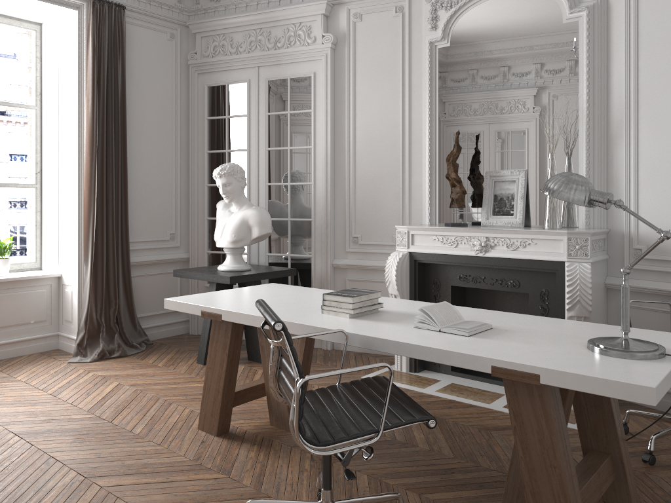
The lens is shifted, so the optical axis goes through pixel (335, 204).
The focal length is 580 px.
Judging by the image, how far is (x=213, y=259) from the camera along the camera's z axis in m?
5.76

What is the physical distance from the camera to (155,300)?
5.64 m

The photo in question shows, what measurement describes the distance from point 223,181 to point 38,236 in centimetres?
200

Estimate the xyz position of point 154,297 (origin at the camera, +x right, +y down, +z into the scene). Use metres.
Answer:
(-1.76, 0.91, 5.64)

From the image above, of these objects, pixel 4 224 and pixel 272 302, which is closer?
pixel 272 302

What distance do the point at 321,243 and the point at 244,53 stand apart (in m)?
1.99

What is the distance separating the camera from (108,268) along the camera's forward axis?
514 cm

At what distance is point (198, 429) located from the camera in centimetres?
337

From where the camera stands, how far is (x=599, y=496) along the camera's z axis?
234 cm

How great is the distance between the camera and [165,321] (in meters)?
5.74

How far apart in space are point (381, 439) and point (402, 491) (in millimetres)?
585

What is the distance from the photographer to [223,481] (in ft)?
9.01

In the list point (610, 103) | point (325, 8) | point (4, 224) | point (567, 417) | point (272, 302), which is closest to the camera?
point (567, 417)

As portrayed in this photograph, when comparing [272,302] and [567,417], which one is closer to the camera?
[567,417]

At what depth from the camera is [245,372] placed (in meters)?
4.52

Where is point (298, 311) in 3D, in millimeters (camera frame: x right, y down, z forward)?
(-195, 563, 3046)

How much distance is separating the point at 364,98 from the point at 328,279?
165cm

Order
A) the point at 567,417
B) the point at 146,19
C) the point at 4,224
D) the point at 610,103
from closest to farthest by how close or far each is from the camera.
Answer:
the point at 567,417
the point at 610,103
the point at 146,19
the point at 4,224

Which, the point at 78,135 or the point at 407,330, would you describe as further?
the point at 78,135

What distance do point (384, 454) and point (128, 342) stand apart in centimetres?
298

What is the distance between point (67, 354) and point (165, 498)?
2.94m

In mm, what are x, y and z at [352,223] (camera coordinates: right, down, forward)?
(156, 166, 5190)

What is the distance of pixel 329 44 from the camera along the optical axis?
5197mm
